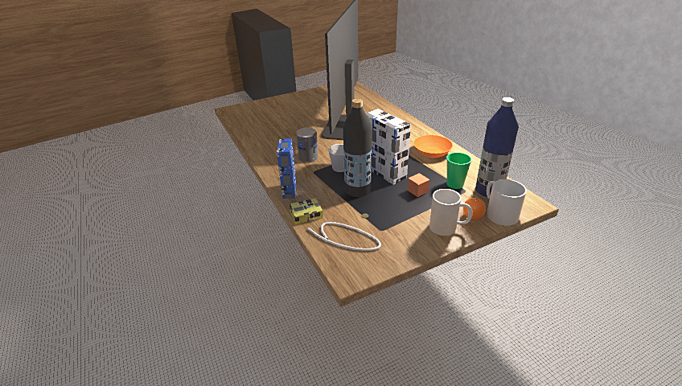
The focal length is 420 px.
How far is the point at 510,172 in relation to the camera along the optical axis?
2.65 m

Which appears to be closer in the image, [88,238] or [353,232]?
[353,232]

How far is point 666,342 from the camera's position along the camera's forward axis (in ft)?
5.36

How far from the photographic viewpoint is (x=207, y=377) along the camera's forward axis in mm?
1567

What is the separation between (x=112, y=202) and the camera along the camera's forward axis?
250.6cm

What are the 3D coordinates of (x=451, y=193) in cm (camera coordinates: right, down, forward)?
(31.3, 0.1, 119.8)

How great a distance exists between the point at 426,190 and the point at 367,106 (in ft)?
2.36

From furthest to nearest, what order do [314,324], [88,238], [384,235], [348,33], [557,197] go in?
1. [557,197]
2. [88,238]
3. [314,324]
4. [348,33]
5. [384,235]

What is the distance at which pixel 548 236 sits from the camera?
215.5 cm

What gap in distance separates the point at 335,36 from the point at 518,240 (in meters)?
1.39

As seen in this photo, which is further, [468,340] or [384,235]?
[468,340]

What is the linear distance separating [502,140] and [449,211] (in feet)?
0.91

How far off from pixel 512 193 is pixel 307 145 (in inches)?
27.47

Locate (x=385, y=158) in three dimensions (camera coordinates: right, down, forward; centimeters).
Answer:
(14.7, -11.3, 139.9)

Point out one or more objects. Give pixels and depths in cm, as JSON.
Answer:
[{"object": "cup", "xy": [458, 170], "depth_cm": 133.7}, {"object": "mug", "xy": [446, 213], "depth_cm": 115.5}, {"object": "block", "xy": [418, 185], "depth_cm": 133.0}]

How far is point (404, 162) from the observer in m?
1.40

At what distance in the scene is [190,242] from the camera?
2191mm

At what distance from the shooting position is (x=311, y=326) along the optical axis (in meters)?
1.74
